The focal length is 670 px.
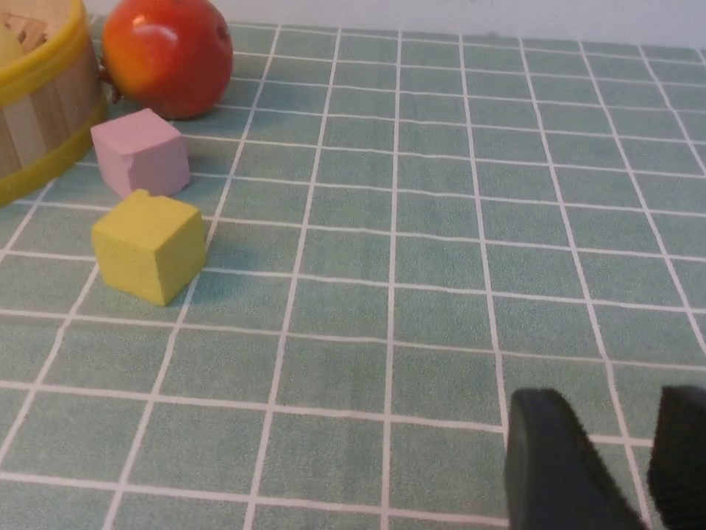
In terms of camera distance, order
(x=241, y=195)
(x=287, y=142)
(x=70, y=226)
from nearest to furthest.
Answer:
(x=70, y=226) < (x=241, y=195) < (x=287, y=142)

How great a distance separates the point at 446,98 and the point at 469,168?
0.281ft

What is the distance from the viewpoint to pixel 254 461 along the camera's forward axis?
0.829 feet

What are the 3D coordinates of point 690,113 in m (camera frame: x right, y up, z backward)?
(0.235, 0.105, -0.473)

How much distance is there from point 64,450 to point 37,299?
0.288 ft

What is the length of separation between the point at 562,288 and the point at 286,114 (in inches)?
8.58

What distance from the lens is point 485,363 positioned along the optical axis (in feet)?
0.969

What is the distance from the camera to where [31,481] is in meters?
0.242

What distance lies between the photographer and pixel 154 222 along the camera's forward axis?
0.300 metres

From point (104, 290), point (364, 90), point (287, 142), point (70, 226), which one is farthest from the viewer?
point (364, 90)

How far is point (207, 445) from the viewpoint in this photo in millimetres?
257

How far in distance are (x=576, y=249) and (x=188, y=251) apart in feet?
0.661

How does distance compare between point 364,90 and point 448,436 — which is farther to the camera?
point 364,90

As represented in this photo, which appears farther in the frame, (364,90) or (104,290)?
(364,90)

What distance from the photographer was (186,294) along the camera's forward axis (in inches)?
12.49

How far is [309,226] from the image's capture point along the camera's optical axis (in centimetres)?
36.0

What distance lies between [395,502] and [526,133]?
281mm

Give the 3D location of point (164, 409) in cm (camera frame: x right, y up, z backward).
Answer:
(-7.6, -5.8, -26.8)

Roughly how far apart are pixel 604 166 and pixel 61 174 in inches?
12.75

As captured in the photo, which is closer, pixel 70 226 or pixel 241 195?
pixel 70 226

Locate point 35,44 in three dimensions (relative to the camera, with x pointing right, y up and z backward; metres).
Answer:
(-0.210, 0.146, -0.443)

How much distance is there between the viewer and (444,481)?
0.251 m

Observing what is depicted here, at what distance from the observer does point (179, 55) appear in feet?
1.266
